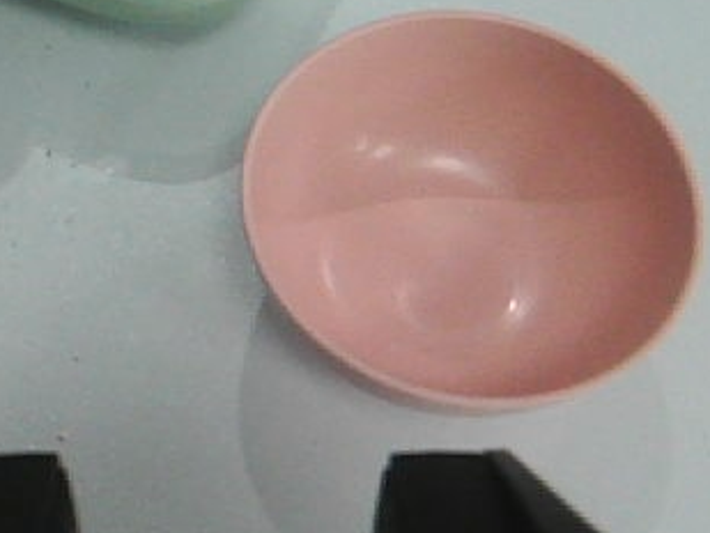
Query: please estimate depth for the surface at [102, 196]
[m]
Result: 0.388 meters, roughly.
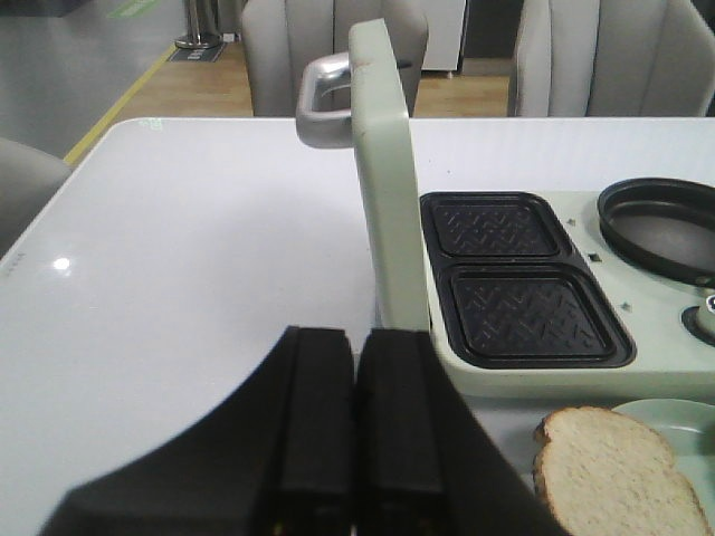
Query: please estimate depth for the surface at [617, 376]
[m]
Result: 0.396 meters, roughly.
